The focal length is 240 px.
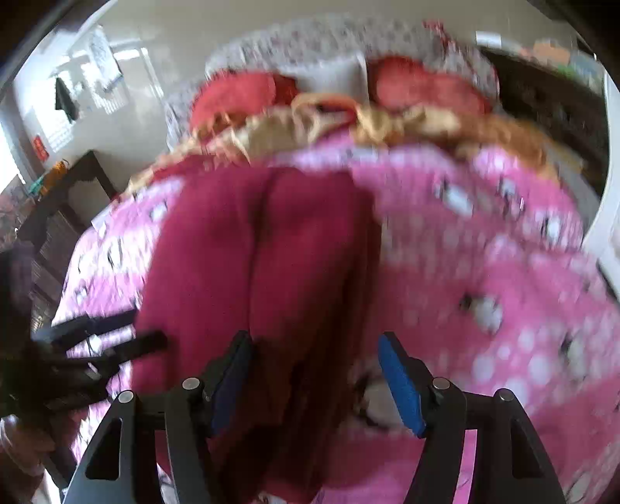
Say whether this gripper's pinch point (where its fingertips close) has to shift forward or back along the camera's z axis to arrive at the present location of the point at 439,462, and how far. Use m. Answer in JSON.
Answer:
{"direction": "back", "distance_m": 0.090}

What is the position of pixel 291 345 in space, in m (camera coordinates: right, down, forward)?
(-0.011, 0.038, 0.124)

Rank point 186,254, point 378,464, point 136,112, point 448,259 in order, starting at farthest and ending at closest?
1. point 136,112
2. point 448,259
3. point 186,254
4. point 378,464

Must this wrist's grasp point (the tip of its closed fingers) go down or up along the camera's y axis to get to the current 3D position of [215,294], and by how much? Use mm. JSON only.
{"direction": "up", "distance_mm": 23}

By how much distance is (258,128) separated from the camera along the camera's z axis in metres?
0.298

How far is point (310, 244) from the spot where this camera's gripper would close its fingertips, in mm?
55

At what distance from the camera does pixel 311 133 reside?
1.029ft

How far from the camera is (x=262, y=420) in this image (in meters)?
0.114

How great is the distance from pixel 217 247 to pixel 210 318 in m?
0.051

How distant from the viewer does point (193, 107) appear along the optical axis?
0.633m

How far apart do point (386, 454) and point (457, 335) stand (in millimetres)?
102

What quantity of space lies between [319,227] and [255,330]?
70 millimetres

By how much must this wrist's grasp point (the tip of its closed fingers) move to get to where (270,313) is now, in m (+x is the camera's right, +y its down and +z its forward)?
(-0.024, -0.016, 0.000)

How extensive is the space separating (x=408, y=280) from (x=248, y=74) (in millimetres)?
708

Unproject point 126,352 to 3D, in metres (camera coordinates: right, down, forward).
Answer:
(-0.125, 0.053, 0.119)

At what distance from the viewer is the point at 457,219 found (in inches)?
7.81

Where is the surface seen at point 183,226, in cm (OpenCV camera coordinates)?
(-10.4, -4.0, 17.3)

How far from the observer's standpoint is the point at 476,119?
0.919ft

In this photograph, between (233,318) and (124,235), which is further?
(124,235)

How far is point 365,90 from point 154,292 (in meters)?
0.747

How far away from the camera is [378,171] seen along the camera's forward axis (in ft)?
0.773

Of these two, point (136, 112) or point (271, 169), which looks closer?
point (271, 169)

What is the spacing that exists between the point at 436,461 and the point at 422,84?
83.4 centimetres

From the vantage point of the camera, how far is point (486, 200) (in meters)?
0.259

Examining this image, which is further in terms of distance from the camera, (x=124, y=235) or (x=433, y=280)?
(x=124, y=235)

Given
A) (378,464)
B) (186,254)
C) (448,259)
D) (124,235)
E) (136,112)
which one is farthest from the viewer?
(136,112)

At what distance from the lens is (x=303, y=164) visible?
0.879 feet
